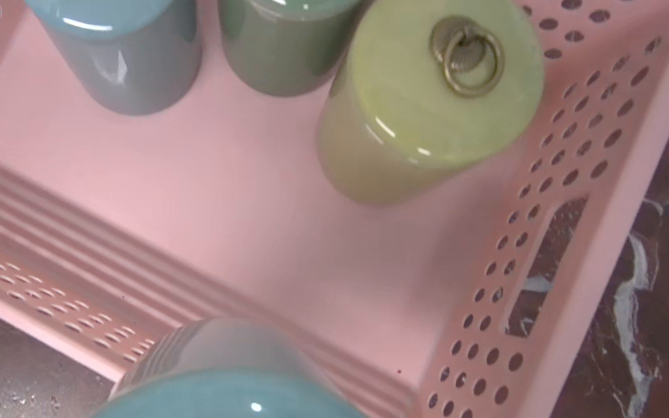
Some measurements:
Estimate depth: point 107,288. Roughly is fine. Reply in plain English.
=> Measured from the camera, point 107,288 is 23 cm away.
Estimate the distance that separates point 592,404 and point 494,377. Roughly is fine. Reply in plain English.
=> The distance of point 592,404 from point 494,377 is about 11 cm.
Checking: how far is point 233,304 from my camera right now? Roughly is fine. Reply in plain English.
=> Point 233,304 is at a depth of 25 cm.
Which of point 522,191 and point 47,195 is at the greater distance from the camera? Reply in plain English.
=> Checking point 522,191 against point 47,195, the farther from the camera turns out to be point 522,191.
What's the as-the-crow-flies distance from point 73,145 to point 233,304? Roughly is fine. Reply in plain English.
=> As the crow flies, point 73,145 to point 233,304 is 13 cm.
Work out which of point 592,404 and point 73,145 is closer to the camera. Reply in plain English.
=> Comparing point 592,404 and point 73,145, the smaller distance from the camera belongs to point 73,145.
